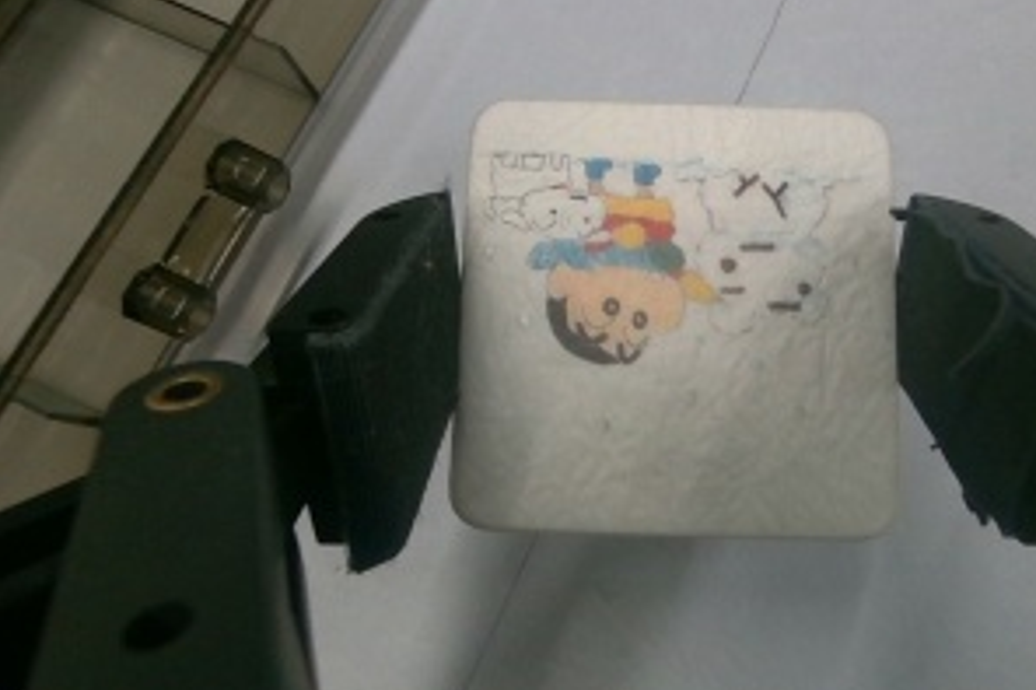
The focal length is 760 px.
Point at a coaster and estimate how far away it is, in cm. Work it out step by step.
Position in the image: (680, 404)
Endpoints: (464, 314), (891, 326)
Apparent size = √((891 - 464)² + (326 - 314)²) = 427 px
True size ≈ 6.0 cm
Depth = focal length × true size / apparent size = 760 × 6.0 / 427 = 10.7 cm
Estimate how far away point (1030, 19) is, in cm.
15.3
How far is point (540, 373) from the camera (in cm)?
10.4
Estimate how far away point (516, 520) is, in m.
0.101
